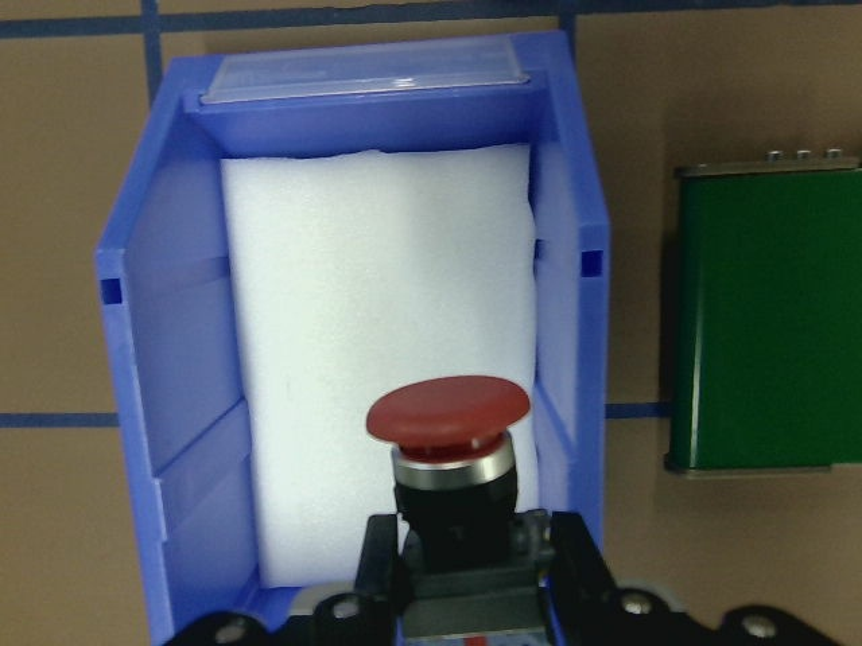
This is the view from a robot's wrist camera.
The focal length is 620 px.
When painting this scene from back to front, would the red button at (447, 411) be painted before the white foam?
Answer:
No.
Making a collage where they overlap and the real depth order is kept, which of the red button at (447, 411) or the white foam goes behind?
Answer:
The white foam.
